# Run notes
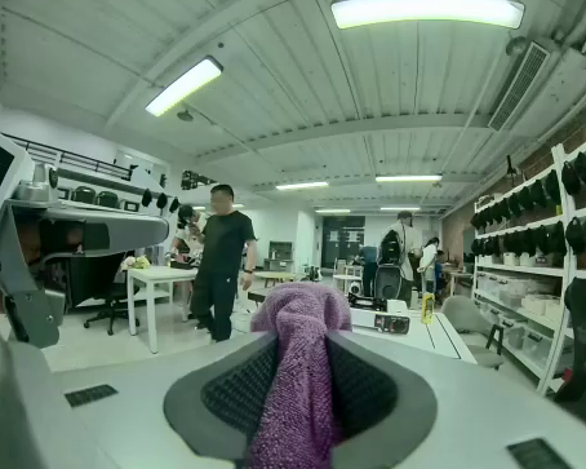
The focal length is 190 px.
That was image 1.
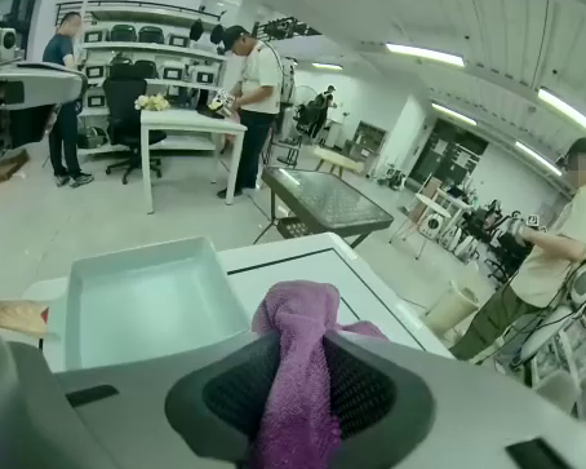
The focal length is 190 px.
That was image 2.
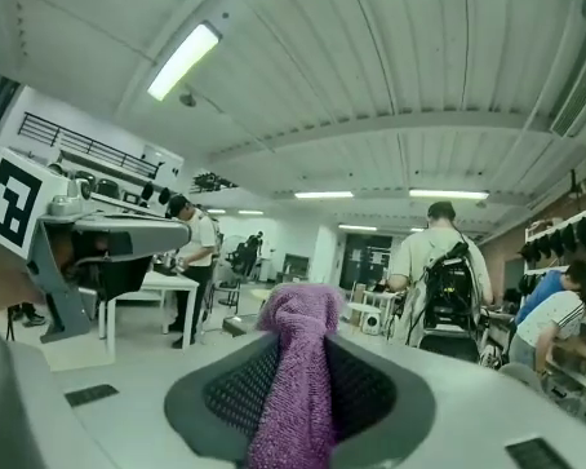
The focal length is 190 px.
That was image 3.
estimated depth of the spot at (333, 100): 6.3 feet.
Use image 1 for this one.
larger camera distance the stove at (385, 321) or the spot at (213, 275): The spot at (213, 275).
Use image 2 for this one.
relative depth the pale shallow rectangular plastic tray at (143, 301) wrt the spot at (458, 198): -8.7 feet.
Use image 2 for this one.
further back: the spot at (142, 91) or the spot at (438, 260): The spot at (438, 260).
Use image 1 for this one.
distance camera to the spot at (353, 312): 2.5 feet.
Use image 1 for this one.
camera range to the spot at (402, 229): 6.7 feet.
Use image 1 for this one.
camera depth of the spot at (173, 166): 11.9 feet.
